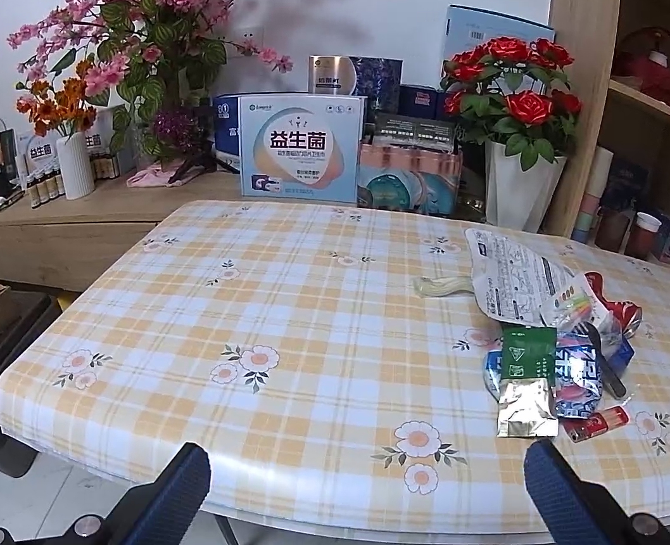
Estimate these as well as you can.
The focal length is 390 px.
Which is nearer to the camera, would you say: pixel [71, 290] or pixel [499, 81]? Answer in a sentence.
The closer one is pixel [499, 81].
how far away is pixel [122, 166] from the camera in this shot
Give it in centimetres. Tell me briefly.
About 112.5 cm from the camera.
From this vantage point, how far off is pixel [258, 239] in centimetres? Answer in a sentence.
Pixel [258, 239] sits about 61.3 cm away.
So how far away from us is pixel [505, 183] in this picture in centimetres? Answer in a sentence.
I'd say 72.0 cm.
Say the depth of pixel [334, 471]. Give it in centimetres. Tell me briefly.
Somewhere near 27.0 cm.
